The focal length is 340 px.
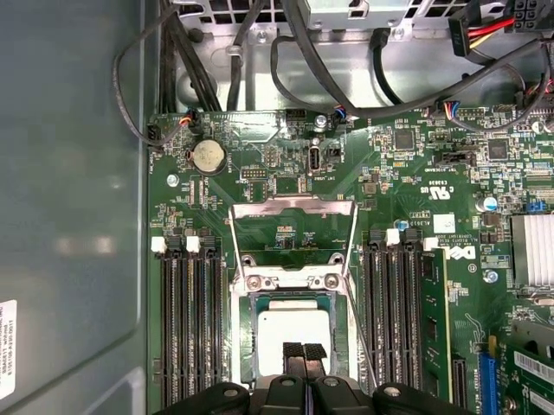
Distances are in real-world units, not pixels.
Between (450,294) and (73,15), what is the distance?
0.246 m

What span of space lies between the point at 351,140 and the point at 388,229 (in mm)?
62

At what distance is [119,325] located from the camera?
7.20 inches

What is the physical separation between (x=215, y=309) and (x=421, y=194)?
0.480 feet

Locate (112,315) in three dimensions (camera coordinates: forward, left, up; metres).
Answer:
(0.176, 0.085, -0.053)

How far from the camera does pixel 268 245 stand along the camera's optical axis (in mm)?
213

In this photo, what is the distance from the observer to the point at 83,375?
14.9 centimetres

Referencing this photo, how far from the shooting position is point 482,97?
22.9 cm

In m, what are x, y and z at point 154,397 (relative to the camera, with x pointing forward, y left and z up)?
(0.207, 0.075, -0.113)

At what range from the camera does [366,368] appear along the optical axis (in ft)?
0.672

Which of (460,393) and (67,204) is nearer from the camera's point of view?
(67,204)

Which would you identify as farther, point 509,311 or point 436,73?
point 436,73

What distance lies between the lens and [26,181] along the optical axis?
0.119m

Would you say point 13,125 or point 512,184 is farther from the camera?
point 512,184

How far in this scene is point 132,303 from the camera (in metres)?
0.199

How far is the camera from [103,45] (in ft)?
0.566

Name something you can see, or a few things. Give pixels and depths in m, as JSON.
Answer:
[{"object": "cpu cover", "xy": [293, 202], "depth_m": 0.208}, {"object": "grey case wall", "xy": [70, 217], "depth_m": 0.143}]

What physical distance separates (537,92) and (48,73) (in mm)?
261
